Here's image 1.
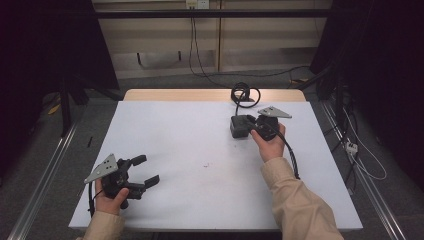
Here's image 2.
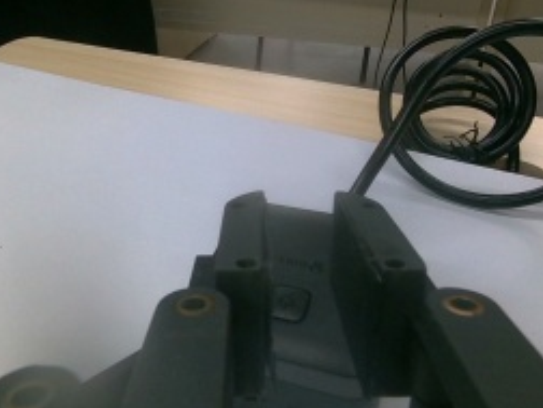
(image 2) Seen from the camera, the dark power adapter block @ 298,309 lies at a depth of 13.4 cm.
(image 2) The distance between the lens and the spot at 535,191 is 23.1 cm.
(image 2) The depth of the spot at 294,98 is 38.3 cm.
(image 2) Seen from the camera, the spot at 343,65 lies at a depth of 156.7 cm.
